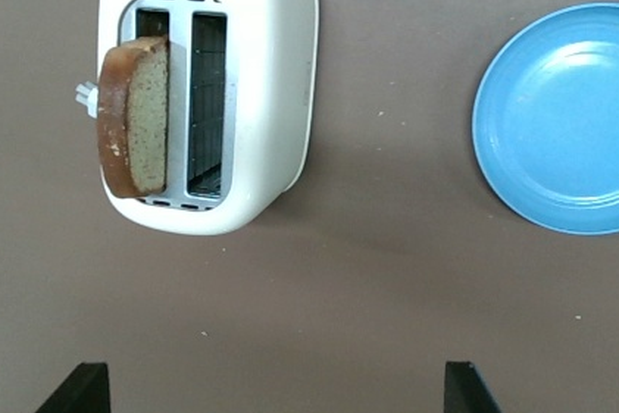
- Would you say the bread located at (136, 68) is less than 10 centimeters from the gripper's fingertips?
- nope
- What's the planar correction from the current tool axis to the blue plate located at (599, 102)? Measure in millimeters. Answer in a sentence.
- To center the blue plate located at (599, 102) on the tool axis, the gripper moves 255 millimeters to the right and 83 millimeters up.
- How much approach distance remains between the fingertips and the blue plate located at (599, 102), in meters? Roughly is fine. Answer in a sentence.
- For the fingertips to be even with the blue plate located at (599, 102), the arm must advance 0.33 meters.
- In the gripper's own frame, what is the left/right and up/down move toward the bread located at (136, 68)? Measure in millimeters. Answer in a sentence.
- The alignment correction needed for the bread located at (136, 68) in gripper coordinates is 100 millimeters to the left and 102 millimeters up.
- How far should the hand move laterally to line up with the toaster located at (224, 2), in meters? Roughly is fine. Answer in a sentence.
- Laterally, the toaster located at (224, 2) lies away from the gripper tips by 0.05 meters to the left.
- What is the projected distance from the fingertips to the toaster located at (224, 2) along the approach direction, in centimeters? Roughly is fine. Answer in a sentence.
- Looking down the gripper's axis, the fingertips are behind the toaster located at (224, 2) by 23 centimeters.
